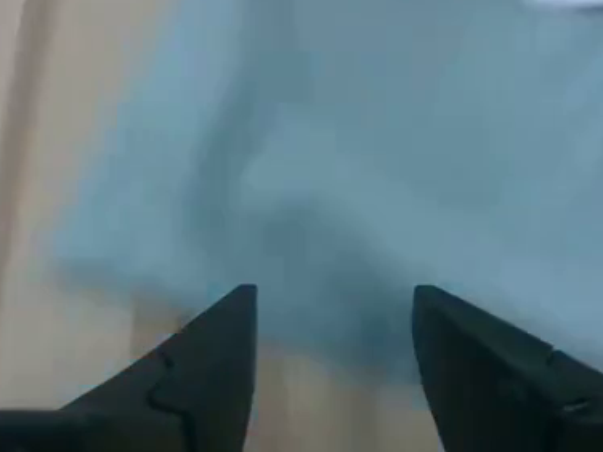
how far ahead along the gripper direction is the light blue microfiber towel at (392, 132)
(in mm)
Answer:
57 mm
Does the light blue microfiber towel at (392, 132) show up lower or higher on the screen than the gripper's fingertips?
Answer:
higher
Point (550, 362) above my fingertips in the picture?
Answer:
no
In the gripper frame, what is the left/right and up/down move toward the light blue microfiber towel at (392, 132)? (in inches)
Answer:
0.8 in right / 1.0 in up
